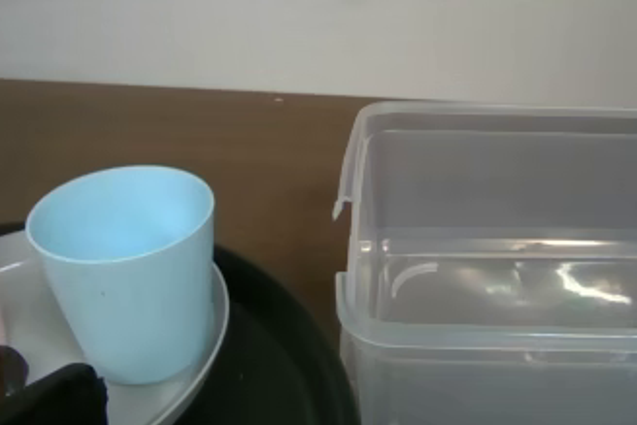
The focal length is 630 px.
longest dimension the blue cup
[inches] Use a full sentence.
Based on the photo, the length of the blue cup is estimated at 3.9 inches.

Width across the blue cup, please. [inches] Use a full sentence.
Measured across, the blue cup comes to 2.5 inches.

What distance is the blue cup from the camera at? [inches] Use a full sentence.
The z-distance from the camera to the blue cup is 11.8 inches.

